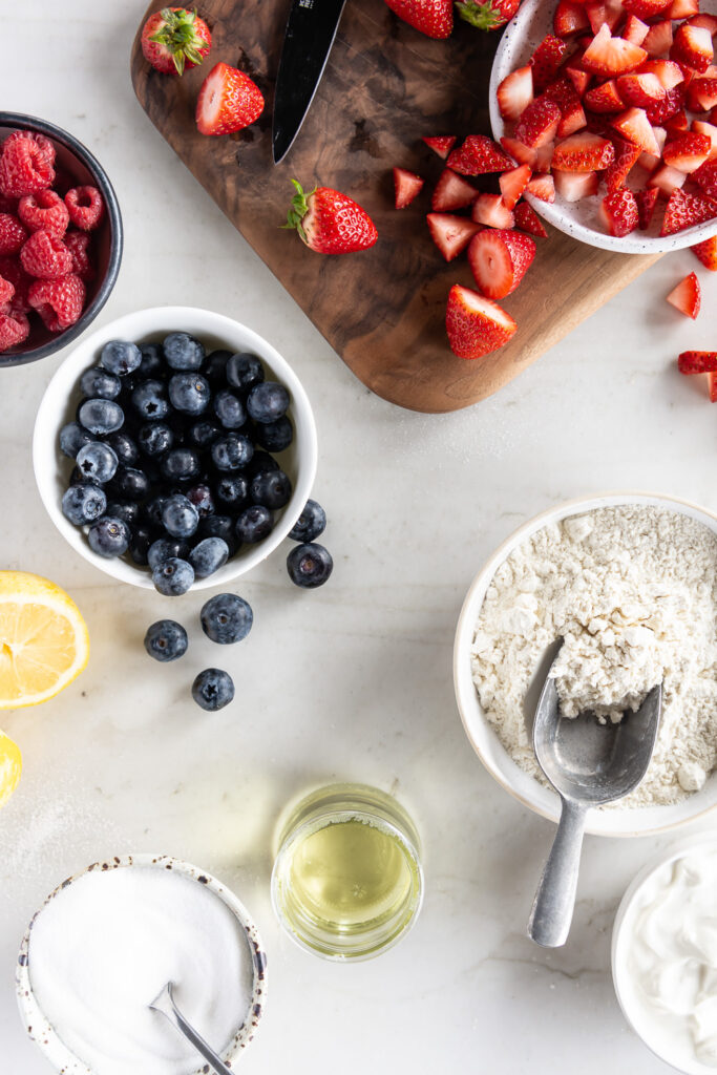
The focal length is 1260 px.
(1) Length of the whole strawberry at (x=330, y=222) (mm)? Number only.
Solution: 34
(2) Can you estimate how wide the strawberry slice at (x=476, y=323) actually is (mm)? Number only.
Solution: 24
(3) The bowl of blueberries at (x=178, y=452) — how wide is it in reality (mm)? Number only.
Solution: 100
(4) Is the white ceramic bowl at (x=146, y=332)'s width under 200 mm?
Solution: Yep.
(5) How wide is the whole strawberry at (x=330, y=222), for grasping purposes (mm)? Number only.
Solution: 23
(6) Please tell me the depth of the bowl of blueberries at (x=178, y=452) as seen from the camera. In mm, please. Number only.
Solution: 448
